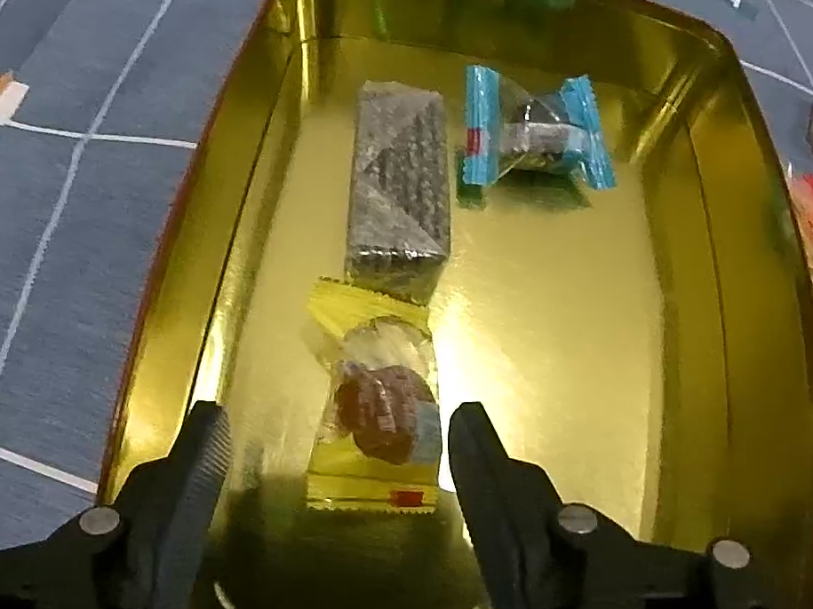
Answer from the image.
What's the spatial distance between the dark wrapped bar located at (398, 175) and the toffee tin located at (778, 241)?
Approx. 4.8 inches

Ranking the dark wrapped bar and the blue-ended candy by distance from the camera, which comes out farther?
The blue-ended candy

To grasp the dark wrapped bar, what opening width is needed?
Approx. 1.1 inches

